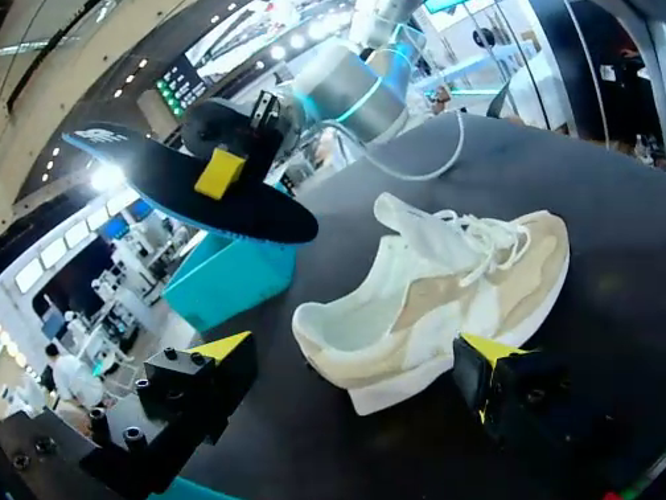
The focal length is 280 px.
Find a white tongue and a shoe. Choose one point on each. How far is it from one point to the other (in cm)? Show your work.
White tongue: pixel (436, 241), depth ~ 19.0 cm
Shoe: pixel (457, 274), depth ~ 19.5 cm
Difference in the image plane ~ 3.1 cm
Depth difference = 19.5 - 19.0 = 0.5 cm
Straight-line distance = sqrt(difference in the image plane**2 + depth difference**2) = sqrt(3.1**2 + 0.5**2) = 3.1 cm
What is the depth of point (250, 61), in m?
5.268
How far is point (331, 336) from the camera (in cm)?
23.1
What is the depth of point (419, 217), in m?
0.190
